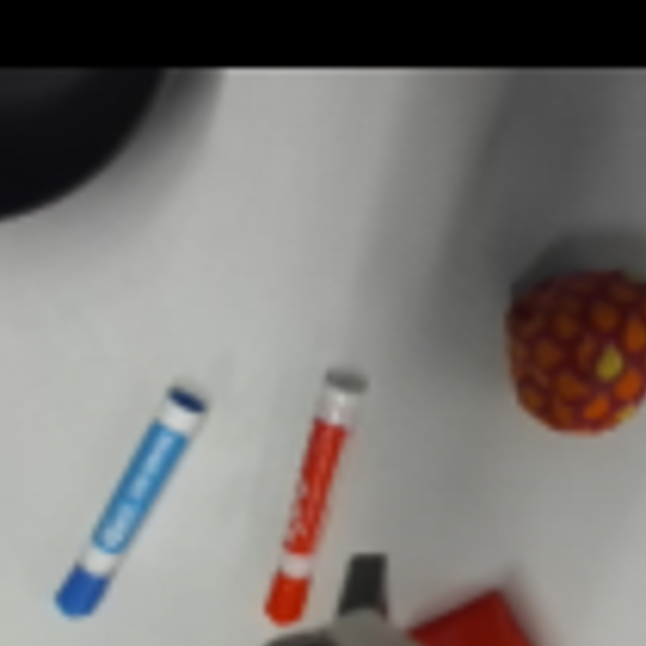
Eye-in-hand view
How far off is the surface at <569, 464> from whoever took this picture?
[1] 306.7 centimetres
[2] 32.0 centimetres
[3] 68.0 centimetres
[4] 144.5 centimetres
[2]
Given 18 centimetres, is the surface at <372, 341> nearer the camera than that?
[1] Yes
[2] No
[2]
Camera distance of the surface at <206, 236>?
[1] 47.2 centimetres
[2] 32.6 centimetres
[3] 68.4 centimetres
[2]
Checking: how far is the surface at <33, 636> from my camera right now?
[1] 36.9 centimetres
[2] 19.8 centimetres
[1]
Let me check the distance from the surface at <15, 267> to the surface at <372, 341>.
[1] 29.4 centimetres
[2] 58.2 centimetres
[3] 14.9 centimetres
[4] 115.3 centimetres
[3]
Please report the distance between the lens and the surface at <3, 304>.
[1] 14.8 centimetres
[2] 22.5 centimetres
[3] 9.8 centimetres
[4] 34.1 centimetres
[4]
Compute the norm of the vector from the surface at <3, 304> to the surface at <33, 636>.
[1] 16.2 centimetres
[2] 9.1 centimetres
[1]
